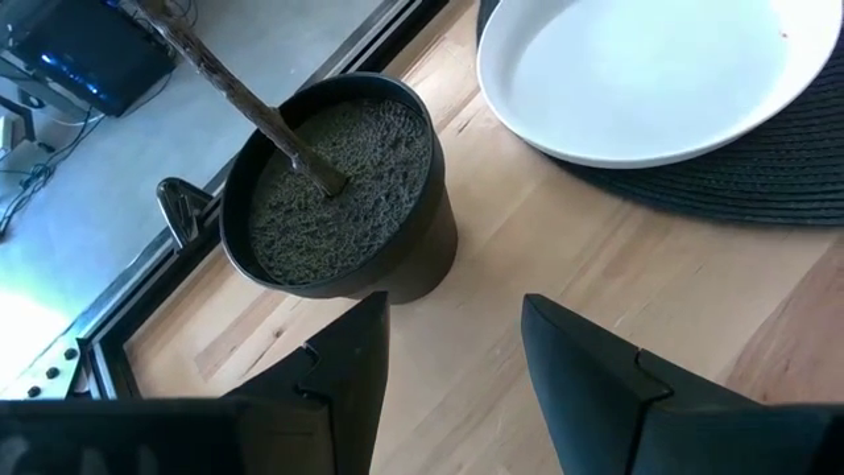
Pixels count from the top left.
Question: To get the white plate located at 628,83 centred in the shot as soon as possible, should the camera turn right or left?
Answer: Right.

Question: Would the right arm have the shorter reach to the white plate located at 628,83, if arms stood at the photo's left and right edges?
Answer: Yes.

